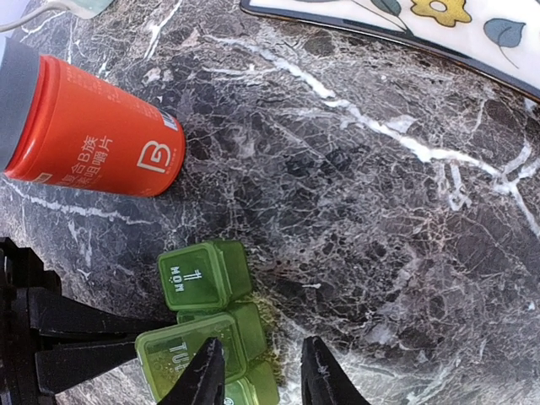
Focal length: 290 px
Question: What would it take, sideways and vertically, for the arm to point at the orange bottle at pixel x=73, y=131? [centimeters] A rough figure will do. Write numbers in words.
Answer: Seven centimetres to the left, seven centimetres up.

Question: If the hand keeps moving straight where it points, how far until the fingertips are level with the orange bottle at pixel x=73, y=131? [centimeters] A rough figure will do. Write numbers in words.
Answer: Three centimetres.

